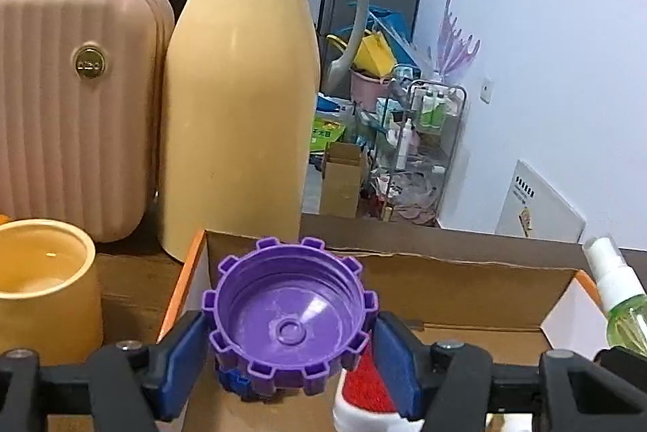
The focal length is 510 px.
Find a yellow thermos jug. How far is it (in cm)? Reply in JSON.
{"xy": [243, 55], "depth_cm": 37.7}
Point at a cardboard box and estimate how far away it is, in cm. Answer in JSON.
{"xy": [501, 308], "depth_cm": 39.9}
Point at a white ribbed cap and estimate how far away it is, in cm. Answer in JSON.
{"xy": [617, 283], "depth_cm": 19.4}
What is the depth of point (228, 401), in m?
0.307
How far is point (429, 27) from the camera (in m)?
2.475
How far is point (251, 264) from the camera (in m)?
0.160
